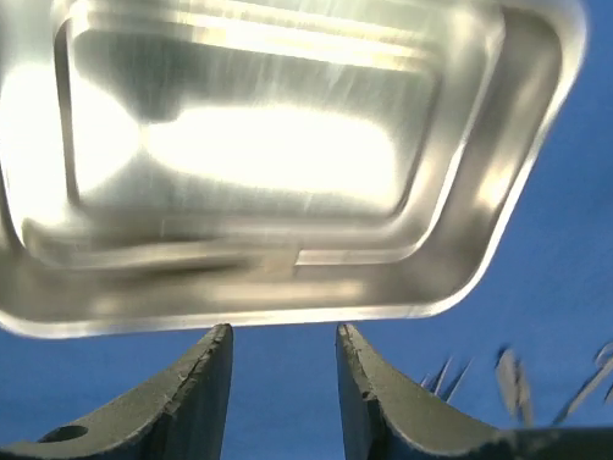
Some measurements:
Operator: Which is nearer in depth, pixel (266,430) or pixel (42,422)?
Robot: pixel (42,422)
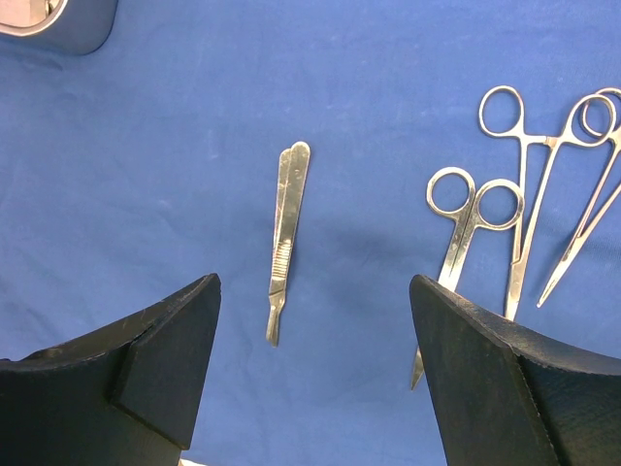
Operator: Which is nearer in depth, pixel (273,371) or pixel (516,437)?
Robot: pixel (516,437)
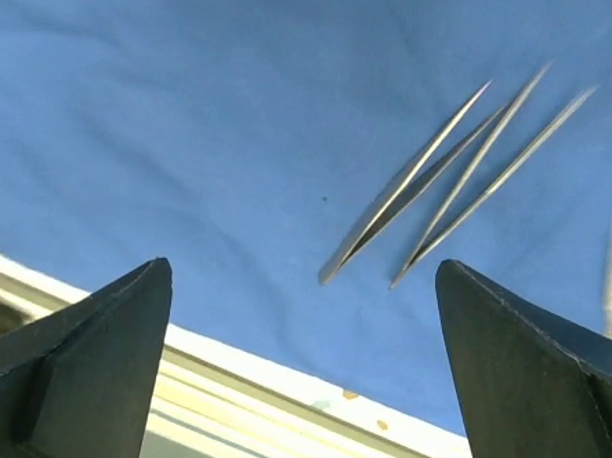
Operator: Which is nearer in depth, pixel (561,410) or pixel (470,261)?
Robot: pixel (561,410)
